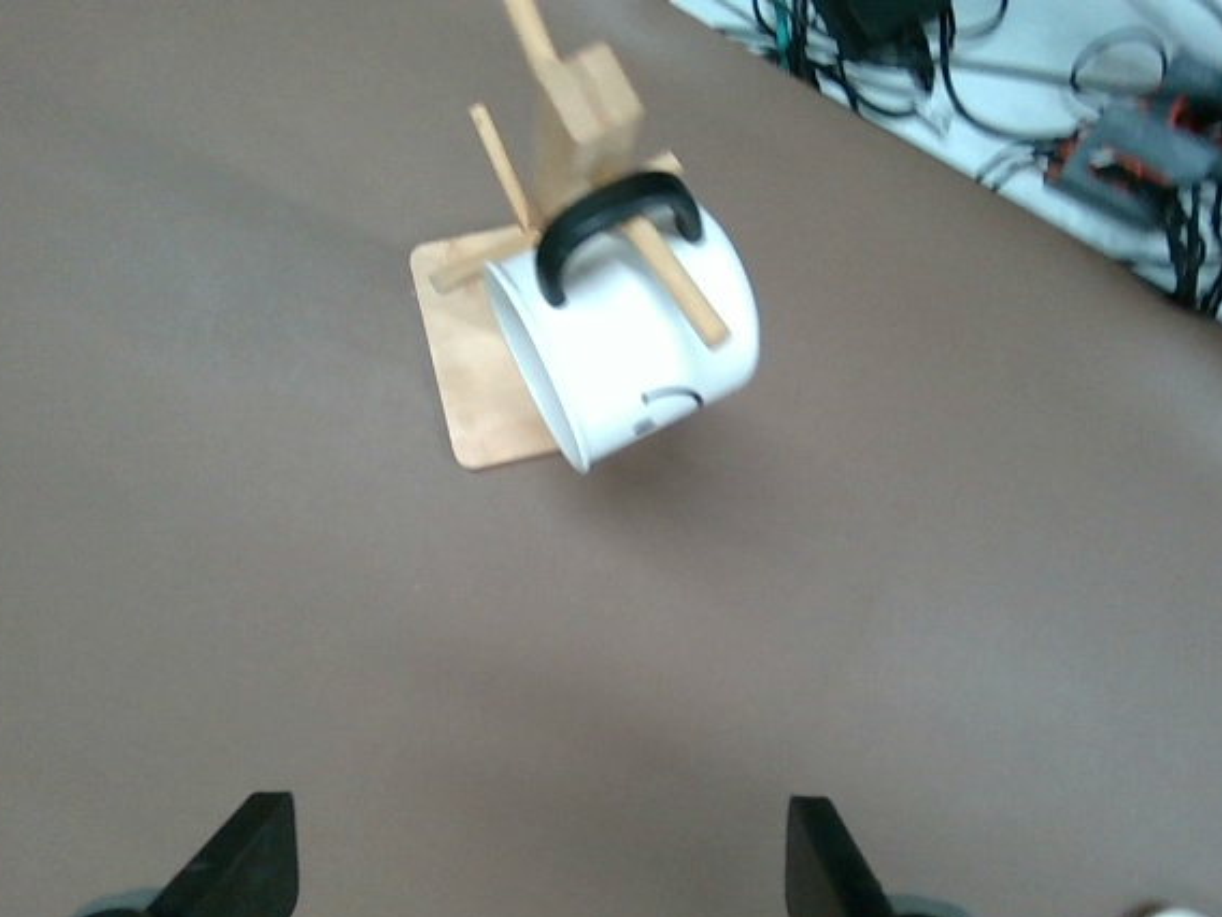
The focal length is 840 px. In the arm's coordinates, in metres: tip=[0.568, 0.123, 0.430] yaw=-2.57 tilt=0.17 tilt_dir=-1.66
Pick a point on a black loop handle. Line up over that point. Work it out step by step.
Black loop handle: at (633, 194)
Where the gripper would land: (518, 642)
Offset right in the picture: about 0.038 m
Offset up in the picture: about 0.180 m
Picture right, in the arm's axes = (cos(yaw), sin(yaw)) = (cos(-2.57), sin(-2.57)) = (-0.841, -0.541)
Picture up, in the arm's axes = (-sin(yaw), cos(yaw)) = (0.541, -0.841)
Move = offset right * picture right + offset up * picture up = 0.038 * (-0.841, -0.541) + 0.180 * (0.541, -0.841) = (0.065, -0.172) m
Target = tip + move = (0.568, 0.123) + (0.065, -0.172) = (0.633, -0.049) m
Length of the move = sqrt(0.065^2 + (-0.172)^2) = 0.184 m
Already lined up (within 0.02 m)? 0.184 >= 0.02, so no
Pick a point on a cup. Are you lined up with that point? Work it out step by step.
Cup: at (614, 360)
Where the gripper would land: (518, 642)
Offset right in the picture: about 0.035 m
Offset up in the picture: about 0.131 m
Picture right, in the arm's axes = (cos(yaw), sin(yaw)) = (cos(-2.57), sin(-2.57)) = (-0.841, -0.541)
Picture up, in the arm's axes = (-sin(yaw), cos(yaw)) = (0.541, -0.841)
Move = offset right * picture right + offset up * picture up = 0.035 * (-0.841, -0.541) + 0.131 * (0.541, -0.841) = (0.041, -0.129) m
Target = tip + move = (0.568, 0.123) + (0.041, -0.129) = (0.609, -0.006) m
Length of the move = sqrt(0.041^2 + (-0.129)^2) = 0.135 m
Lined up (within 0.02 m)? 0.135 >= 0.02, so no
